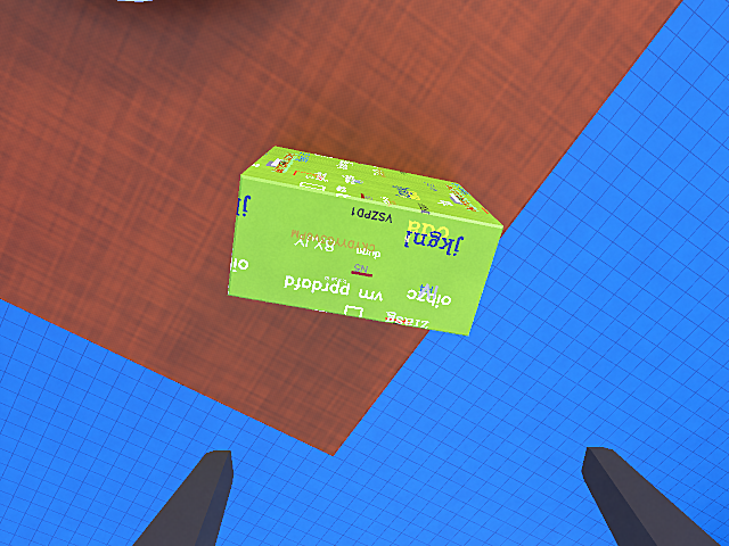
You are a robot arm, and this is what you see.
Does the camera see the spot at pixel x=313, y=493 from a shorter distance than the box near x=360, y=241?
no
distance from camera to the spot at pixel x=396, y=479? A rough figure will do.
approximately 1304 mm
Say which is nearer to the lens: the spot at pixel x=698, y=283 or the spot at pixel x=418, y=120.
the spot at pixel x=418, y=120
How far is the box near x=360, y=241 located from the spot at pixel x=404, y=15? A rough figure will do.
approximately 108 mm
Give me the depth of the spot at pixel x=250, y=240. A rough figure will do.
approximately 158 mm
